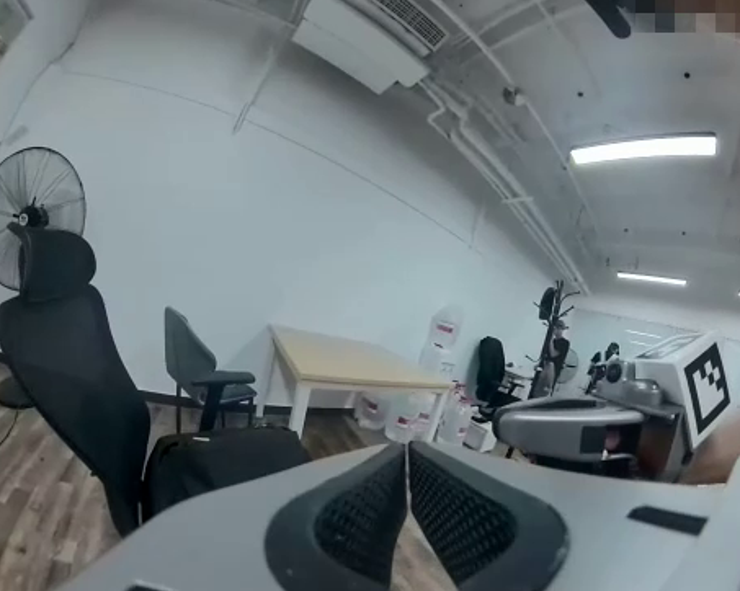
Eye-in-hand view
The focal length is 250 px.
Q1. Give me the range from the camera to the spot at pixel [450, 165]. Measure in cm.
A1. 258.6 cm

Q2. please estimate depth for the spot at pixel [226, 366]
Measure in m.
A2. 1.708 m

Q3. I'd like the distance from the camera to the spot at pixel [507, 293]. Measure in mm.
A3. 3373 mm

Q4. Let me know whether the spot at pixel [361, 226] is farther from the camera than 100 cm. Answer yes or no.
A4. Yes

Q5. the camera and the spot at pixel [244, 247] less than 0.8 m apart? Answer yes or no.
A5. No

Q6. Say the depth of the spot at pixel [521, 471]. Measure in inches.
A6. 2.5 in

